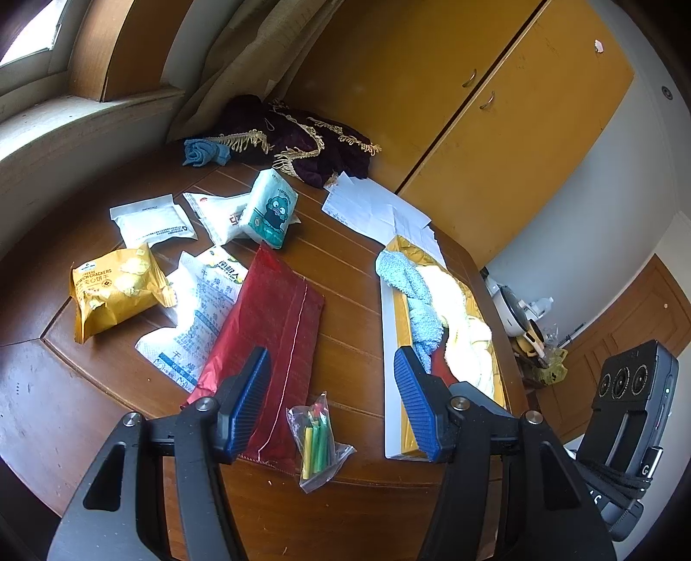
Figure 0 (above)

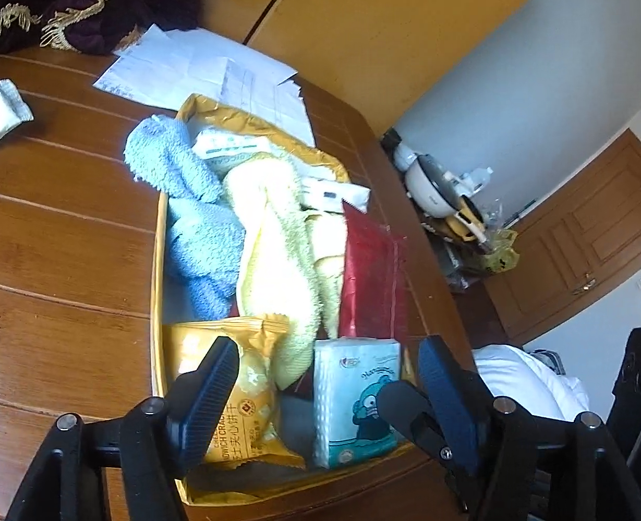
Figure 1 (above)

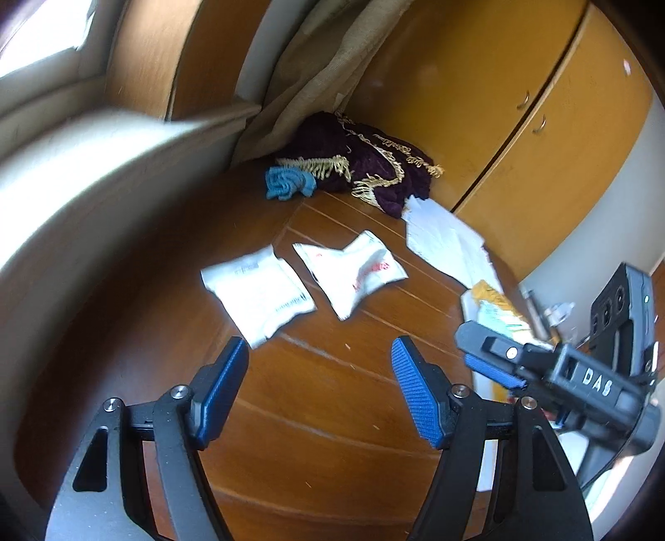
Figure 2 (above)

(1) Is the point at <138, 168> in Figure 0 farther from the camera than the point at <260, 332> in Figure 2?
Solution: yes
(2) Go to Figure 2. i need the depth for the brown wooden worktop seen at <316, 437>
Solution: about 153 millimetres
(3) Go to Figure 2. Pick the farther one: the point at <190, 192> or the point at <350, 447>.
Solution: the point at <190, 192>
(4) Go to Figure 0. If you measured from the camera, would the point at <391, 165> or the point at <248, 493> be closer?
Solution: the point at <248, 493>
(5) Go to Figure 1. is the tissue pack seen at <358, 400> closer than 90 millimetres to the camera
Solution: no
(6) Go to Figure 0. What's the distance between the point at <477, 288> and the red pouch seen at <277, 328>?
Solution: about 572 millimetres
